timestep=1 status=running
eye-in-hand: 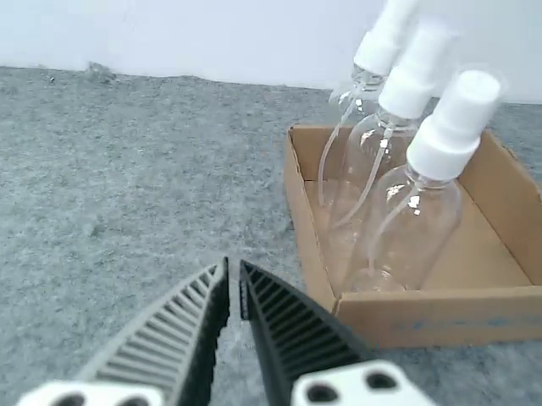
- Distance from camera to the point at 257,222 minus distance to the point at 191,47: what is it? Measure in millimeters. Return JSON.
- {"value_mm": -131}
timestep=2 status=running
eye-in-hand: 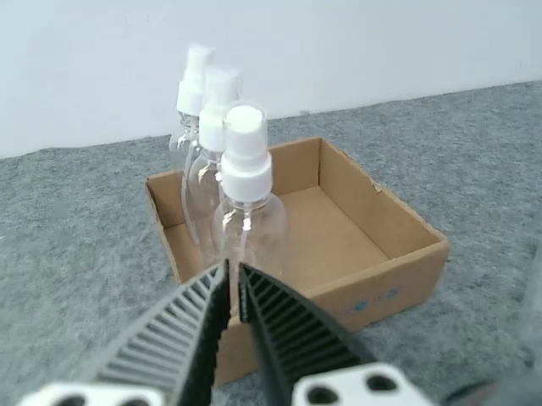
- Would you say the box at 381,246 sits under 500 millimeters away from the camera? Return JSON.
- {"value": true}
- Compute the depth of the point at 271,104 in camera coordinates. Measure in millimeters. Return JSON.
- {"value_mm": 579}
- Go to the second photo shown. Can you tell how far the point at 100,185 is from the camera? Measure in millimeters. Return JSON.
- {"value_mm": 457}
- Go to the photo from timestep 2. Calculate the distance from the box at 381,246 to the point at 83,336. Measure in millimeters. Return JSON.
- {"value_mm": 280}
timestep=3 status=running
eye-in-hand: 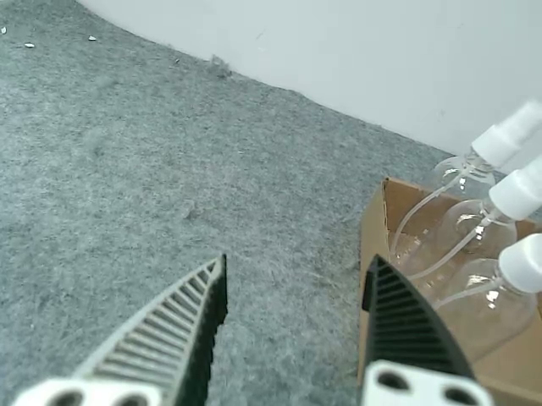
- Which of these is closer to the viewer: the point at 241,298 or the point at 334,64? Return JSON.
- {"value": "point at 241,298"}
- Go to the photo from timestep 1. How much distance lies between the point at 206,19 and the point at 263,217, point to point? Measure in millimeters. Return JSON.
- {"value_mm": 276}
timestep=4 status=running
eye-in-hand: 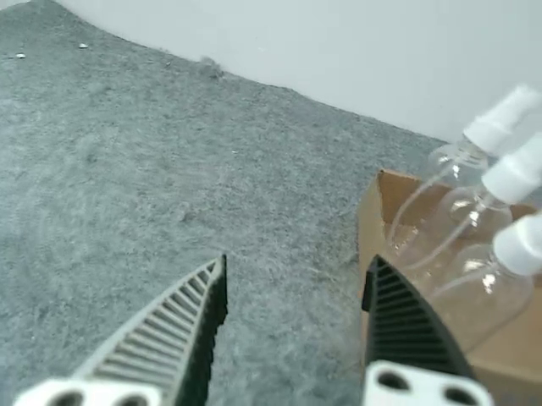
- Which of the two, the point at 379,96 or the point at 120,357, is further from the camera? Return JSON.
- {"value": "point at 379,96"}
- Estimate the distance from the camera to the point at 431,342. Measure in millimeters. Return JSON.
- {"value_mm": 88}
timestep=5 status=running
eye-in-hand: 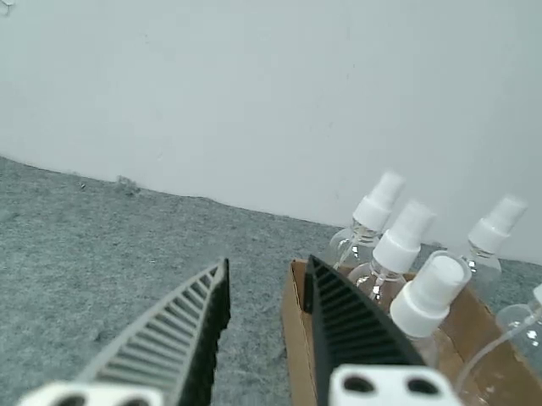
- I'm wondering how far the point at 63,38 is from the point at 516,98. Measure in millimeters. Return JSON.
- {"value_mm": 463}
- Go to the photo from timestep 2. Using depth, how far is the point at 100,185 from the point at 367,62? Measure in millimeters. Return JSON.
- {"value_mm": 410}
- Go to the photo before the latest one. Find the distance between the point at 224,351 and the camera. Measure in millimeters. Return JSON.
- {"value_mm": 254}
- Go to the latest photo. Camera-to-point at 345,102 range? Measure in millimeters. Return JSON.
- {"value_mm": 408}
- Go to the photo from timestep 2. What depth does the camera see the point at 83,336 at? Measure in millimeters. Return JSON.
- {"value_mm": 326}
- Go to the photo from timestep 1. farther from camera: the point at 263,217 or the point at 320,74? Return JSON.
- {"value": "point at 320,74"}
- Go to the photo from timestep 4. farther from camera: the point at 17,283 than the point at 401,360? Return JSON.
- {"value": true}
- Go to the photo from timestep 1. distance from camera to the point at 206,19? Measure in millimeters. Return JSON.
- {"value_mm": 488}
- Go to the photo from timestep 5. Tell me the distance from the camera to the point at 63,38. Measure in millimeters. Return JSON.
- {"value_mm": 389}
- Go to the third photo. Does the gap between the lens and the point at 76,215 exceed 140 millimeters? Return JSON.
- {"value": true}
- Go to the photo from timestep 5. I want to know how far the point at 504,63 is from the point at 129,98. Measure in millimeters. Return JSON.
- {"value_mm": 383}
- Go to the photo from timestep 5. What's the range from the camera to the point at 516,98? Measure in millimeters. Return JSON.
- {"value_mm": 394}
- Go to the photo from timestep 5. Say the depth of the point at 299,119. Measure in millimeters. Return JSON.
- {"value_mm": 422}
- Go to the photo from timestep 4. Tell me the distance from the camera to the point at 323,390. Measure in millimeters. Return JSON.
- {"value_mm": 253}
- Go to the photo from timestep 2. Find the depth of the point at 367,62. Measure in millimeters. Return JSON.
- {"value_mm": 570}
